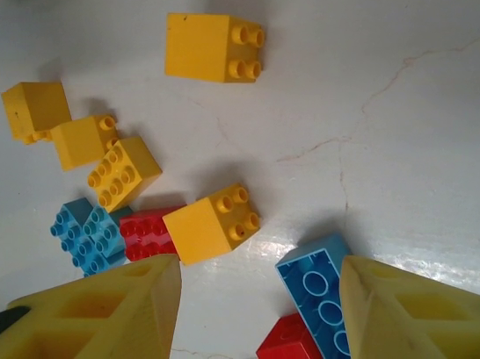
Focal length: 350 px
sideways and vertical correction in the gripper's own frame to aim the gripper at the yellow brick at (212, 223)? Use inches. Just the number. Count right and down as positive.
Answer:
-1.0, 1.8
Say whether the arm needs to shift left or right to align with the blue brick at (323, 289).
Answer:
right
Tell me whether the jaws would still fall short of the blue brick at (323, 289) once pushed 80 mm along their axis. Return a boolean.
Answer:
false
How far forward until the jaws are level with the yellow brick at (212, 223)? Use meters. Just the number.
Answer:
0.077
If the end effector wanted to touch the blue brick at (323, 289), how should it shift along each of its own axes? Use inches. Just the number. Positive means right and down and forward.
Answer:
1.2, 2.6, 2.0
